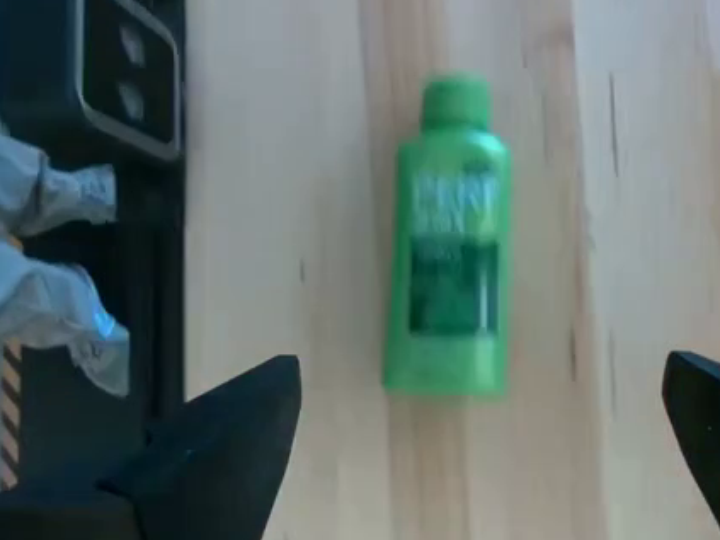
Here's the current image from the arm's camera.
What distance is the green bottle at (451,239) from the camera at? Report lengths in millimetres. About 160 millimetres.
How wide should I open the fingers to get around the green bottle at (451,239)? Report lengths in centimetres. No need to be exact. About 3 centimetres.
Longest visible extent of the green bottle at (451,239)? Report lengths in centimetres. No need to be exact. About 10 centimetres.
